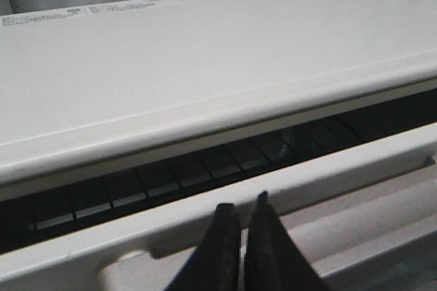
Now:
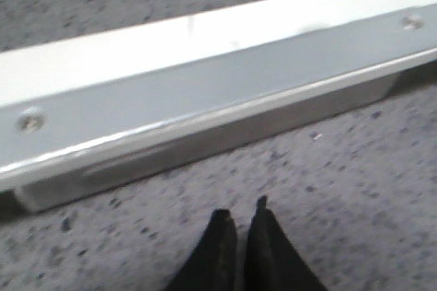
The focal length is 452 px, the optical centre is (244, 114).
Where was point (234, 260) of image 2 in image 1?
on the gripper
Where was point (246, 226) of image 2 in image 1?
on the gripper
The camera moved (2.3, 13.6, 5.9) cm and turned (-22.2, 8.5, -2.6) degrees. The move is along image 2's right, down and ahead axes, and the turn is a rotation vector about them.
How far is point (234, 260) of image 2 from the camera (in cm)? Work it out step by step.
In image 1: it moves with the camera, so can't triangulate
Estimated depth ≈ 8.7 cm
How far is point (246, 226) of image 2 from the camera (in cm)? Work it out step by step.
In image 1: it moves with the camera, so can't triangulate
Estimated depth ≈ 11.1 cm
